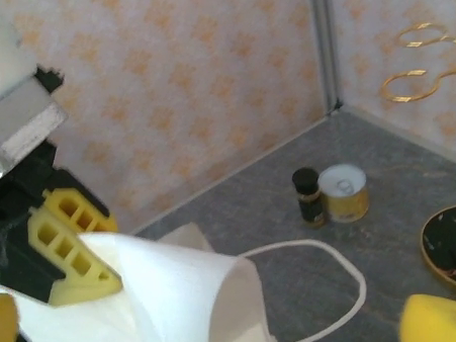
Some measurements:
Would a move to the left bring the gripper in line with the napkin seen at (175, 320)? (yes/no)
yes
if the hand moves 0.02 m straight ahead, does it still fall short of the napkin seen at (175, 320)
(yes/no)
yes
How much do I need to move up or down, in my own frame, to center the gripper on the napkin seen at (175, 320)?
Go 0.051 m down.
